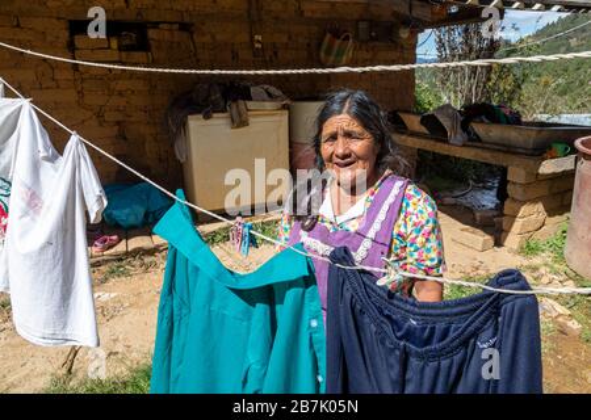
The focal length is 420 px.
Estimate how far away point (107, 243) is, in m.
4.494
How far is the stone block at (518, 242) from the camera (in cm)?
472.1
